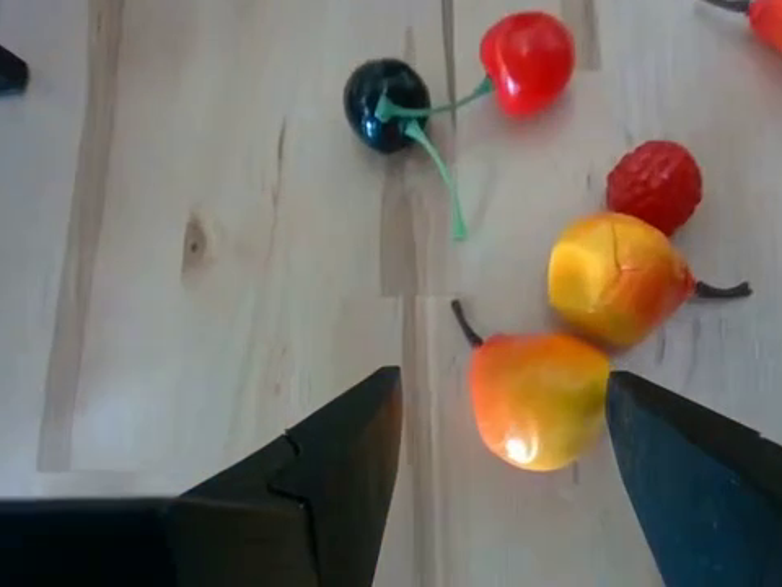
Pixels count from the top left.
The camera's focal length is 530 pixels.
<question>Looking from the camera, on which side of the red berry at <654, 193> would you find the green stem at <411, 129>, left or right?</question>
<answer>left</answer>
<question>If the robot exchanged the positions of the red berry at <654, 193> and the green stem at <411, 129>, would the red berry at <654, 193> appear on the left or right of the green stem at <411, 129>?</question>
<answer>left</answer>
